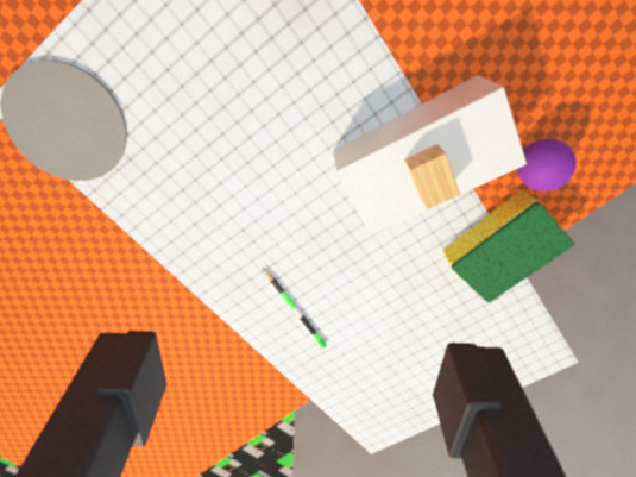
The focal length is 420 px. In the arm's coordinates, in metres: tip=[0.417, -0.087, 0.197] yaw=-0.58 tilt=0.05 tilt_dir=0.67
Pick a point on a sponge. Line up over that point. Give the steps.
Sponge: pixel (507, 246)
Spot straight below the gripper: (305, 114)
Offset right in the picture ≈ 0.182 m
Offset up in the picture ≈ -0.101 m
Picture right, in the arm's axes = (cos(yaw), sin(yaw)) = (cos(-0.58), sin(-0.58)) = (0.836, -0.548)
Picture up, in the arm's axes = (-sin(yaw), cos(yaw)) = (0.548, 0.836)
Move = offset right · picture right + offset up · picture up = 0.182 · (0.836, -0.548) + (-0.101) · (0.548, 0.836) = (0.097, -0.184) m
New position = tip + move = (0.417, -0.087) + (0.097, -0.184) = (0.514, -0.271) m
Length of the move = √(0.097² + (-0.184)²) = 0.208 m
Lined up before the move (within 0.02 m)? 0.208 ≥ 0.02, so no
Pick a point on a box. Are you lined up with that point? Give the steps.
Box: pixel (439, 120)
Spot straight below the gripper: (305, 114)
Offset right in the picture ≈ 0.095 m
Offset up in the picture ≈ 0.012 m
Picture right, in the arm's axes = (cos(yaw), sin(yaw)) = (cos(-0.58), sin(-0.58)) = (0.836, -0.548)
Picture up, in the arm's axes = (-sin(yaw), cos(yaw)) = (0.548, 0.836)
Move = offset right · picture right + offset up · picture up = 0.095 · (0.836, -0.548) + 0.012 · (0.548, 0.836) = (0.086, -0.042) m
New position = tip + move = (0.417, -0.087) + (0.086, -0.042) = (0.503, -0.129) m
Length of the move = √(0.086² + (-0.042)²) = 0.096 m
Lined up (within 0.02 m)? 0.096 ≥ 0.02, so no
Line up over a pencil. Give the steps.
Pencil: pixel (295, 309)
Spot straight below the gripper: (305, 114)
Offset right in the picture ≈ -0.003 m
Offset up in the picture ≈ -0.199 m
Picture right, in the arm's axes = (cos(yaw), sin(yaw)) = (cos(-0.58), sin(-0.58)) = (0.836, -0.548)
Picture up, in the arm's axes = (-sin(yaw), cos(yaw)) = (0.548, 0.836)
Move = offset right · picture right + offset up · picture up = -0.003 · (0.836, -0.548) + (-0.199) · (0.548, 0.836) = (-0.112, -0.165) m
New position = tip + move = (0.417, -0.087) + (-0.112, -0.165) = (0.305, -0.252) m
Length of the move = √((-0.112)² + (-0.165)²) = 0.199 m
Lined up before the move (within 0.02 m)? 0.199 ≥ 0.02, so no
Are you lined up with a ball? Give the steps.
Ball: pixel (547, 164)
Spot straight below the gripper: (305, 114)
Offset right in the picture ≈ 0.190 m
Offset up in the picture ≈ -0.022 m
Picture right, in the arm's axes = (cos(yaw), sin(yaw)) = (cos(-0.58), sin(-0.58)) = (0.836, -0.548)
Picture up, in the arm's axes = (-sin(yaw), cos(yaw)) = (0.548, 0.836)
Move = offset right · picture right + offset up · picture up = 0.190 · (0.836, -0.548) + (-0.022) · (0.548, 0.836) = (0.147, -0.123) m
New position = tip + move = (0.417, -0.087) + (0.147, -0.123) = (0.564, -0.210) m
Length of the move = √(0.147² + (-0.123)²) = 0.192 m
Lined up (within 0.02 m)? 0.192 ≥ 0.02, so no
